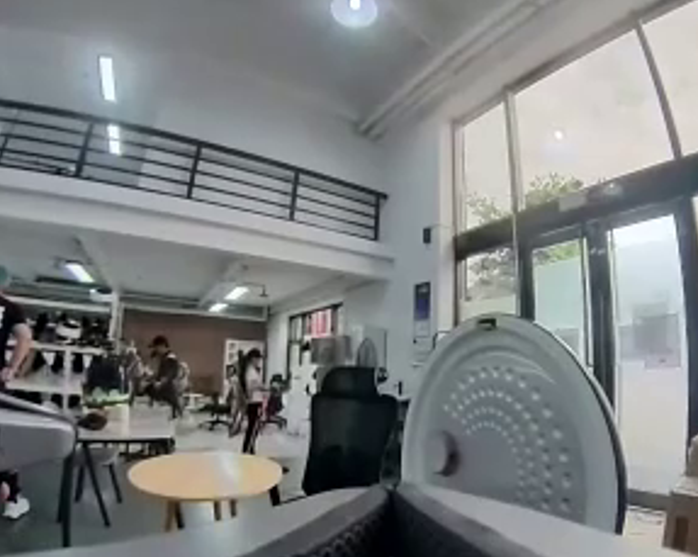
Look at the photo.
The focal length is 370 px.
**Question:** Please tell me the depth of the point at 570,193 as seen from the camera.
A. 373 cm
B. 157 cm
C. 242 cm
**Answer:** A. 373 cm

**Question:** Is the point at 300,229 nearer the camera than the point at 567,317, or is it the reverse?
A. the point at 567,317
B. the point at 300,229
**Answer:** A. the point at 567,317

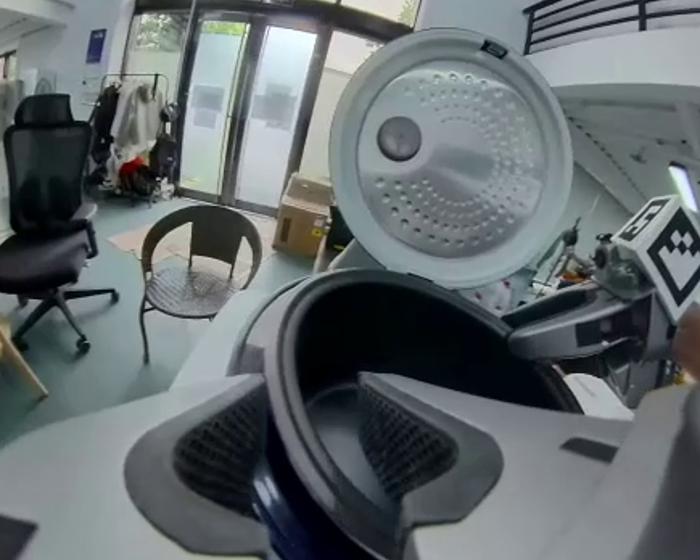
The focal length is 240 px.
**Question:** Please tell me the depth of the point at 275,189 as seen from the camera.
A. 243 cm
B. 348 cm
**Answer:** B. 348 cm

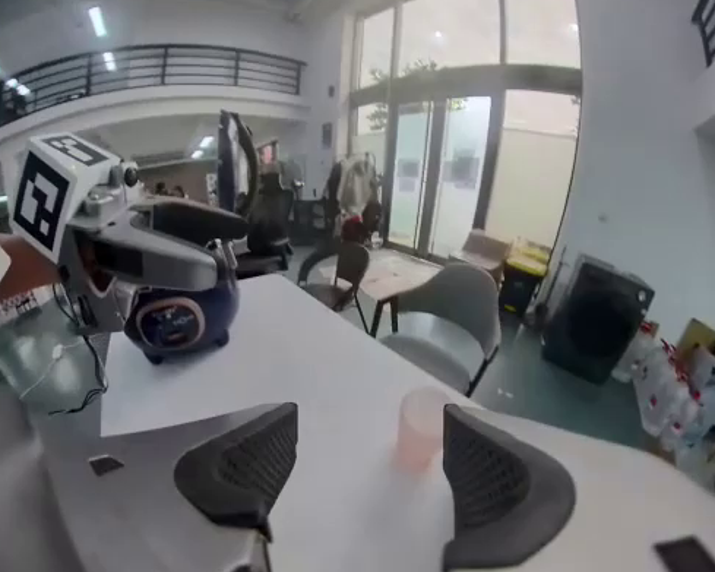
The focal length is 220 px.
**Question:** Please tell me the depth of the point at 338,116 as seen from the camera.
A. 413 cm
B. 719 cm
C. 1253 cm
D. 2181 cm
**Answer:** A. 413 cm

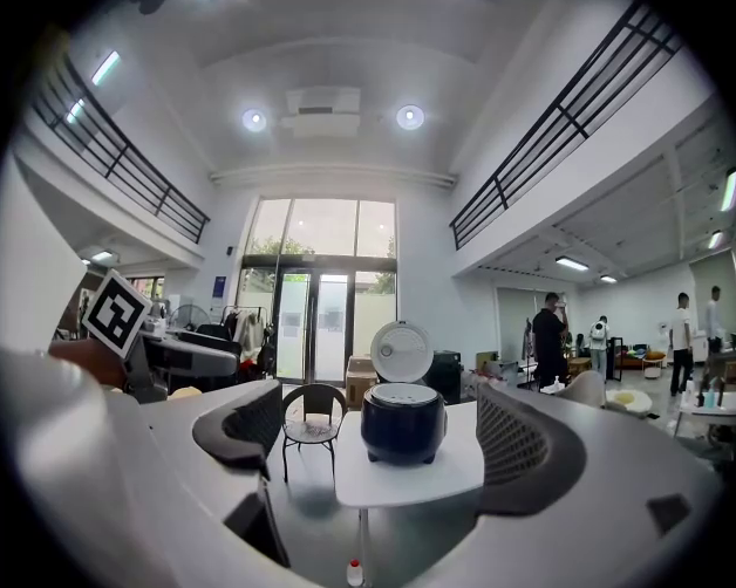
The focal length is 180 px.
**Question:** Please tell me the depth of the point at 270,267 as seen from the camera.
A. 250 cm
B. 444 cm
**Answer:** B. 444 cm

